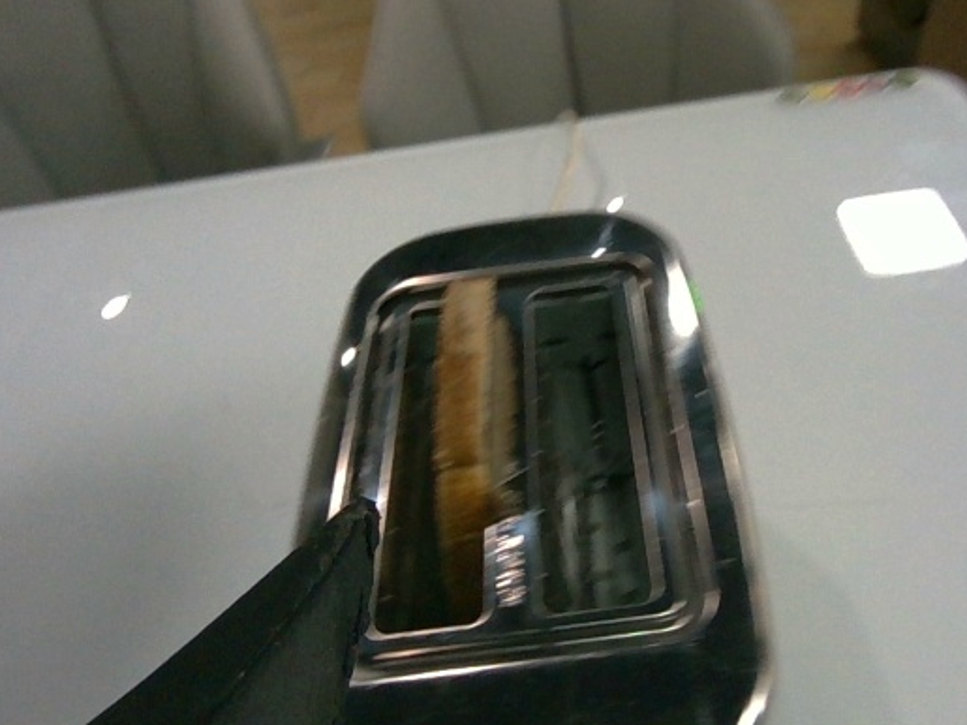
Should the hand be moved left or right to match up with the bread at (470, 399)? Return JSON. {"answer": "left"}
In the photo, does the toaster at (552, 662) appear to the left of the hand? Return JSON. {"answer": true}
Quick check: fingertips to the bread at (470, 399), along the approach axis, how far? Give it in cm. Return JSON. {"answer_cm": 12.7}
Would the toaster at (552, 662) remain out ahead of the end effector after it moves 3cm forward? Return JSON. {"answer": true}
